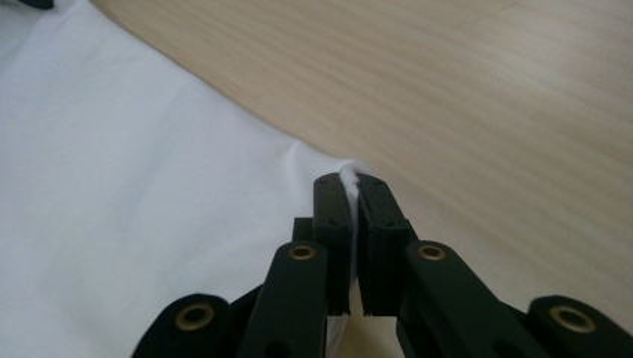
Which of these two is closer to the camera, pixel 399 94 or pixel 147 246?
pixel 147 246

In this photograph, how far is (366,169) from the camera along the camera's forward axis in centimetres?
15.0

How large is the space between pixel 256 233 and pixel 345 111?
78mm

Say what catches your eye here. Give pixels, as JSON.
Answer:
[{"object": "cloth", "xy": [348, 178]}]

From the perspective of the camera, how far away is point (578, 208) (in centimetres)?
13.2

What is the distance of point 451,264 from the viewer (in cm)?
6.7

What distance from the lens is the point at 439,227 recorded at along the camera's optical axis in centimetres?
13.6

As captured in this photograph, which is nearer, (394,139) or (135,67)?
(394,139)

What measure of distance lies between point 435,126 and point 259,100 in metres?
0.094

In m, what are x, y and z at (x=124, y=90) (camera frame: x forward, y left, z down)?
(0.199, 0.118, -0.055)

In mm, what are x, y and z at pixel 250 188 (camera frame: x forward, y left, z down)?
(151, 31, 5)

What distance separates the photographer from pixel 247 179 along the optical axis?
155mm

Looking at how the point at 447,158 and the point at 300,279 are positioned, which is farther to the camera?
the point at 447,158

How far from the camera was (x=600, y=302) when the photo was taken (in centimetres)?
11.6

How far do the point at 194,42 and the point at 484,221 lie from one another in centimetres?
19.6

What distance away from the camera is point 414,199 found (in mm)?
143

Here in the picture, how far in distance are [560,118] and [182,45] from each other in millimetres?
217

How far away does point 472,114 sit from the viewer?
15.9 cm
